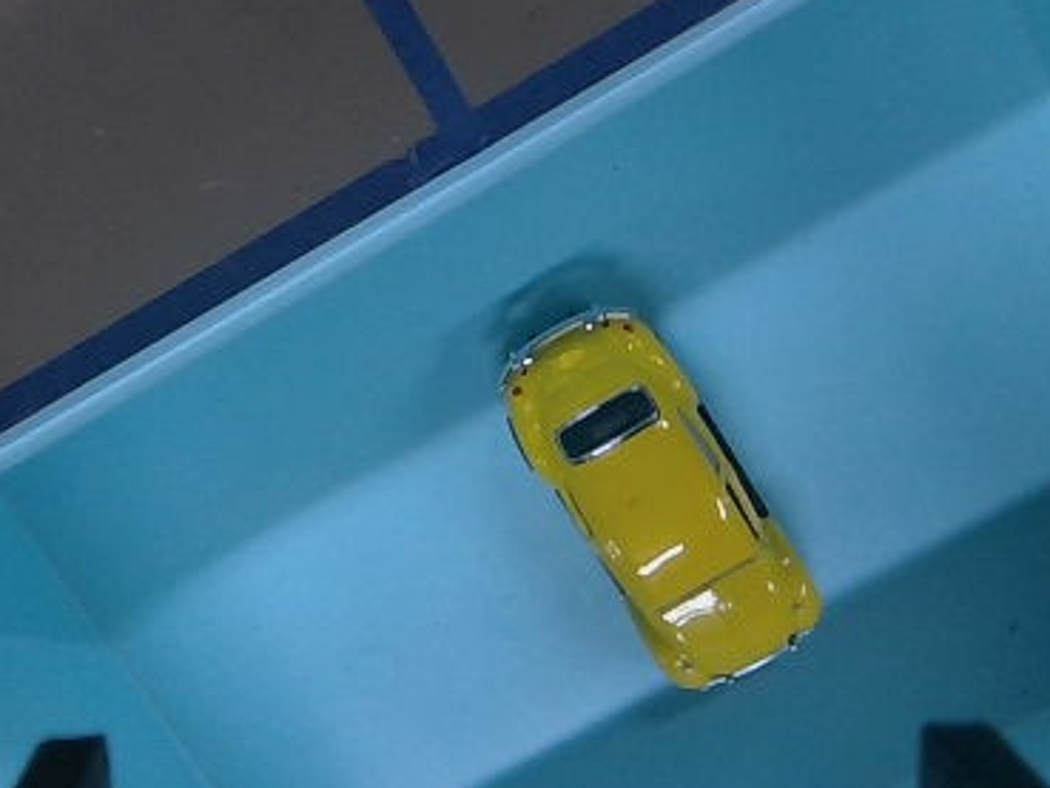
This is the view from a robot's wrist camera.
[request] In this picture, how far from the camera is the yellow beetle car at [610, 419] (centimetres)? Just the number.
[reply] 32.7
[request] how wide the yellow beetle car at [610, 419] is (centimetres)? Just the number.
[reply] 4.2
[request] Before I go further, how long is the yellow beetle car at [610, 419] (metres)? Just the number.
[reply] 0.105
